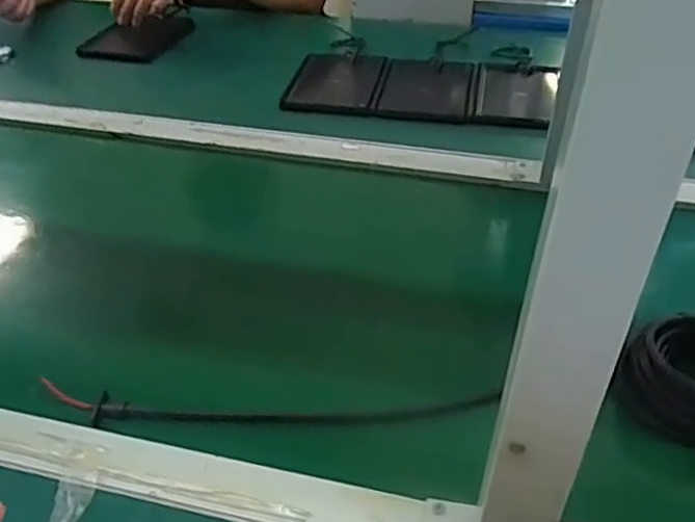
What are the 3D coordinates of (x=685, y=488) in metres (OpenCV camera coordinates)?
(0.256, 0.172, 0.543)

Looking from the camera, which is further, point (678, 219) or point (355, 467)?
point (678, 219)

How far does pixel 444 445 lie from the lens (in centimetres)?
56.0

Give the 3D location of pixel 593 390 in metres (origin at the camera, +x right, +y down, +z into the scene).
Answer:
(0.110, 0.058, 0.320)

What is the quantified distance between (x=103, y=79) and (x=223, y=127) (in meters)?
0.277

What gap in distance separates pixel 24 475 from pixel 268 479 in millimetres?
158

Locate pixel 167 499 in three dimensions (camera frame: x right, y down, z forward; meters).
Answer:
(-0.117, 0.156, 0.467)

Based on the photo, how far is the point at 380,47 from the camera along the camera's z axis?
1043 millimetres

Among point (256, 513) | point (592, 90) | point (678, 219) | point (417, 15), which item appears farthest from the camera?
point (417, 15)

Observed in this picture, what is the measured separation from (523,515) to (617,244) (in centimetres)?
18.4

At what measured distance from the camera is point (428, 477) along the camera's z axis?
0.560 meters

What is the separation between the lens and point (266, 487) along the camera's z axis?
0.464 m

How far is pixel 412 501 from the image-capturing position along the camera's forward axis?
46.1 centimetres

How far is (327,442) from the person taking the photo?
0.575 metres

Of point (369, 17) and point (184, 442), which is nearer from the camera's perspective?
point (184, 442)

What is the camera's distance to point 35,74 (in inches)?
39.72

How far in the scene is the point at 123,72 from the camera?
40.35 inches

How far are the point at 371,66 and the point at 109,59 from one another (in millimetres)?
388

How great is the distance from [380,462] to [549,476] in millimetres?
228

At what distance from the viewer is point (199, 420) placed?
0.554 meters

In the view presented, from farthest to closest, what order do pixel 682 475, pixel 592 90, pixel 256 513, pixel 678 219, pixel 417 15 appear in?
1. pixel 417 15
2. pixel 678 219
3. pixel 682 475
4. pixel 256 513
5. pixel 592 90

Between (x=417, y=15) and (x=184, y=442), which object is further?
(x=417, y=15)

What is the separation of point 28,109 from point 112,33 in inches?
8.56
